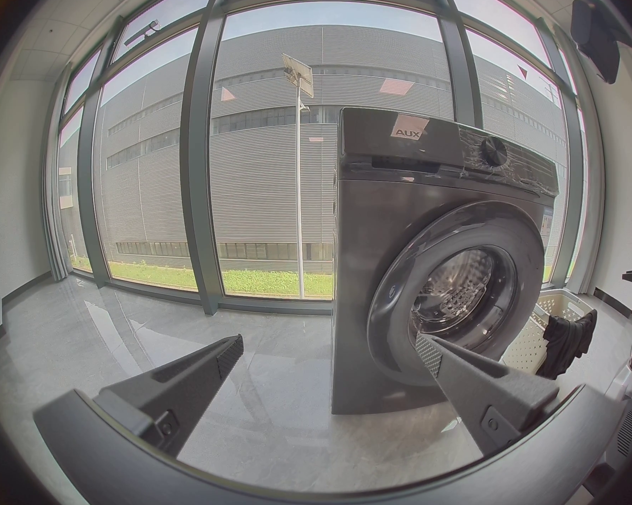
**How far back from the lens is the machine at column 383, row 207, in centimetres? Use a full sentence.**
The camera's distance to the machine at column 383, row 207 comes out to 28.4 centimeters.

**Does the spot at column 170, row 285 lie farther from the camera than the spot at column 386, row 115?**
yes

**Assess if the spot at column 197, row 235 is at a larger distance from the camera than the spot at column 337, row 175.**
yes

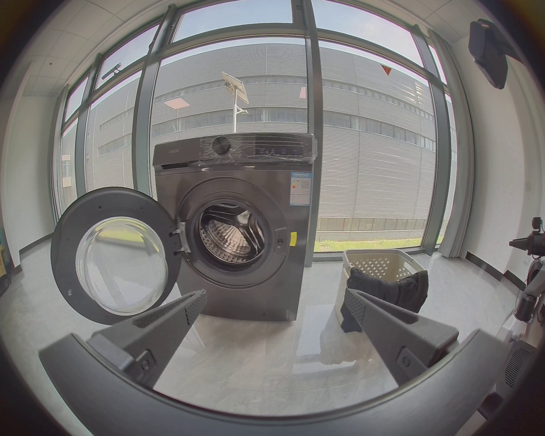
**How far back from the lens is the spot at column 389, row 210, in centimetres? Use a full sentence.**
The camera's distance to the spot at column 389, row 210 comes out to 115.5 centimeters.

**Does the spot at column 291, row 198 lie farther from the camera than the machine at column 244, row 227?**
no

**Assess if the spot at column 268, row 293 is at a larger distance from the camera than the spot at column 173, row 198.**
yes

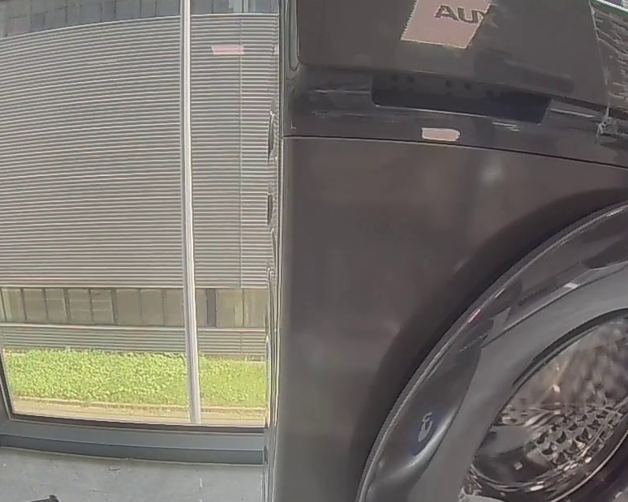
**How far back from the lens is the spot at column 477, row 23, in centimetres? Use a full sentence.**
The camera's distance to the spot at column 477, row 23 comes out to 24.3 centimeters.

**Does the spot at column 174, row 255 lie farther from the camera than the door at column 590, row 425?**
yes

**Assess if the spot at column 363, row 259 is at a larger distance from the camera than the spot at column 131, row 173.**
no

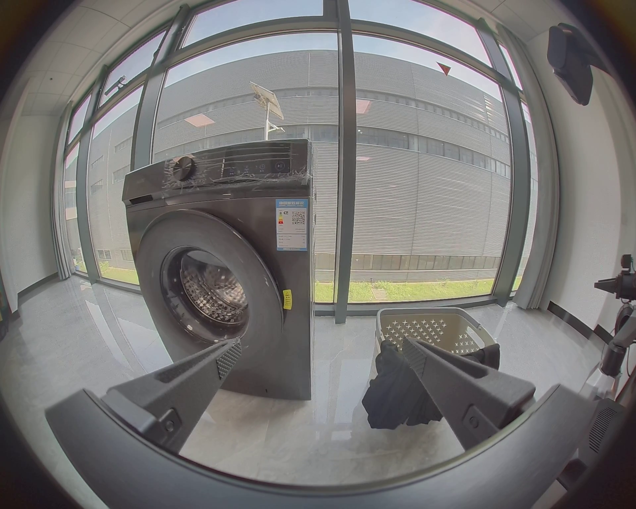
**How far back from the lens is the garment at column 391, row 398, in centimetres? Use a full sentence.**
The camera's distance to the garment at column 391, row 398 comes out to 31.9 centimeters.

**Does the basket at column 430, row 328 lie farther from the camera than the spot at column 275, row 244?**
yes

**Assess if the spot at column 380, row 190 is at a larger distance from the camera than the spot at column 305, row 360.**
yes

